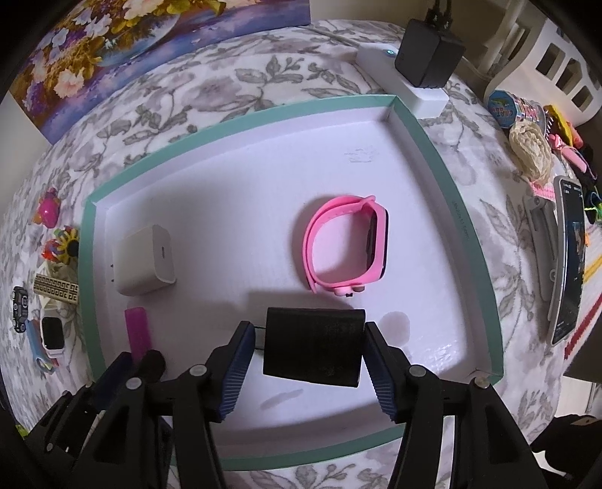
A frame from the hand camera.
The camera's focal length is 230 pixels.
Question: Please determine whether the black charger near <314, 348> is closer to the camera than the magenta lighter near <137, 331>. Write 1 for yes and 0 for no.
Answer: 1

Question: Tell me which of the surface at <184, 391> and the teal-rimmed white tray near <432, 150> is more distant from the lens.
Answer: The teal-rimmed white tray near <432, 150>

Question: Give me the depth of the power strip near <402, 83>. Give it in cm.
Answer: 15.2 cm

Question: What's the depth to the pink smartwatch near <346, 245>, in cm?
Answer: 14.7 cm

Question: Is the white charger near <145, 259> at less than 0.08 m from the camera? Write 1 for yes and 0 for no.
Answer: 0

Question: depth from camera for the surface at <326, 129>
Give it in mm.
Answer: 166 mm

